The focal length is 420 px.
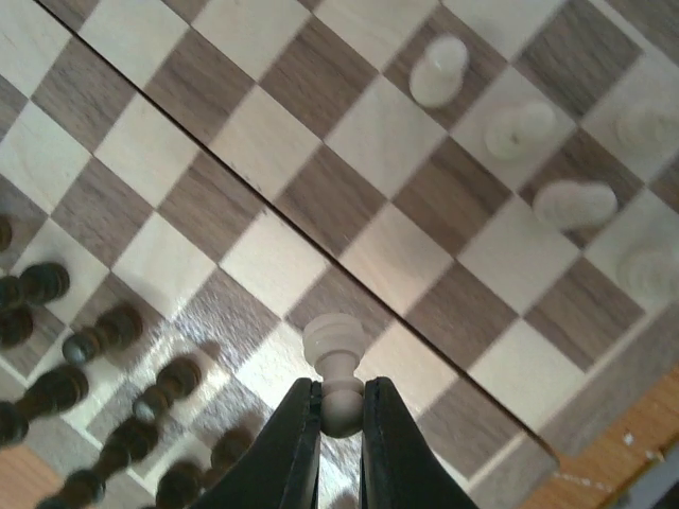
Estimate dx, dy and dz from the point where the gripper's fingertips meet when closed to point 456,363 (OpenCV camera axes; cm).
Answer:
(4.1, 0.7, 5.3)

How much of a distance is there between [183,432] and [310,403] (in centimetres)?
11.2

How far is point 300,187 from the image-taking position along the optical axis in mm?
146

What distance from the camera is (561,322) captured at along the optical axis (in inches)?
5.66

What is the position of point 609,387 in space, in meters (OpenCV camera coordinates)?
(0.095, 0.048, 0.145)

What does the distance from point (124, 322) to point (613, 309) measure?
17.4 centimetres

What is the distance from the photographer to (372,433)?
0.067 m

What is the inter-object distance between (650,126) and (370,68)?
0.087 metres

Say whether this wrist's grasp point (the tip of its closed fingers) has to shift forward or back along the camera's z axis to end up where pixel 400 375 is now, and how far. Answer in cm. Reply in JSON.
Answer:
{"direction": "forward", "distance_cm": 5.5}

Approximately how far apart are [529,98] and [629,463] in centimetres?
15.7

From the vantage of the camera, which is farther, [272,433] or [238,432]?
[238,432]

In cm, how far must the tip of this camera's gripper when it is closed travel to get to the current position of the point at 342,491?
8.7

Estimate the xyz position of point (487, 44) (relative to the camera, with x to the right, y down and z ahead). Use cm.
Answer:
(4.9, -6.9, 13.6)

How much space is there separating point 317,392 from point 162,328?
0.097 m

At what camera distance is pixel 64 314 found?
160mm

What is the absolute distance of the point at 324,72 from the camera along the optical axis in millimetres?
141

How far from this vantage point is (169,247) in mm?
153

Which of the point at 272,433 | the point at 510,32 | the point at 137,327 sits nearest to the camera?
the point at 272,433

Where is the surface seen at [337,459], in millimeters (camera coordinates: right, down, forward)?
(0, 79, 158)

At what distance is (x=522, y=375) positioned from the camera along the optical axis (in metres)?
0.147

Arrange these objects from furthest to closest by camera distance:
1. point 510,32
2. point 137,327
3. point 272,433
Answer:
1. point 137,327
2. point 510,32
3. point 272,433

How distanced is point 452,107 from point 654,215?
0.077m

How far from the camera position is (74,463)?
169 mm

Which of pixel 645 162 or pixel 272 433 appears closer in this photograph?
pixel 272 433

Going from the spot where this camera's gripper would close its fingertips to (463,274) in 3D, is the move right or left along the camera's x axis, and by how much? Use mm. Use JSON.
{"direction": "right", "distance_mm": 42}

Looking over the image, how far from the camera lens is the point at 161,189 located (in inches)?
5.91

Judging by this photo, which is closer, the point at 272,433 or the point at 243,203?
the point at 272,433
